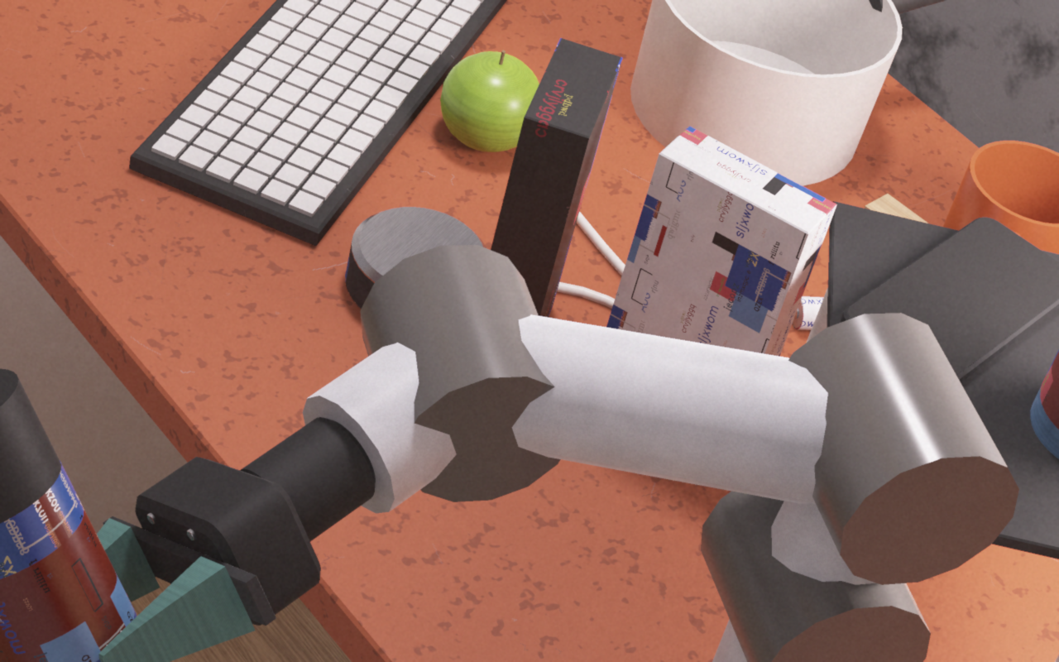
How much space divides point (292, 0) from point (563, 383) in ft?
2.178

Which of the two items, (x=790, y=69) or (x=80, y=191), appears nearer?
(x=80, y=191)

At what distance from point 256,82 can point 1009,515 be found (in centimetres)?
70.1

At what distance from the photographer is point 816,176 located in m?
1.574

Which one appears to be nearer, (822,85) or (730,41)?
(822,85)

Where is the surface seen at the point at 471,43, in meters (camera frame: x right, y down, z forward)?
(-0.041, -0.201, 1.608)

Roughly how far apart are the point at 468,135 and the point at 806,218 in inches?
13.02

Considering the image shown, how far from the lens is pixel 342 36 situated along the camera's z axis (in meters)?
1.564

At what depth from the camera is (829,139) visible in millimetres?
1551

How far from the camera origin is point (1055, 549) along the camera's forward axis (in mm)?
1119

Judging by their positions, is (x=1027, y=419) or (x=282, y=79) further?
(x=282, y=79)

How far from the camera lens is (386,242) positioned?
4.545 ft

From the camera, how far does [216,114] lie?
147.8 centimetres

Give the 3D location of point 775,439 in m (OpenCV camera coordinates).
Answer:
(0.104, 0.046, 0.969)

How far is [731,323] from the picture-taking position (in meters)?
1.287

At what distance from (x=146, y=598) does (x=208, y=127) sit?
36.28 inches

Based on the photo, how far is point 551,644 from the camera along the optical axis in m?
1.223
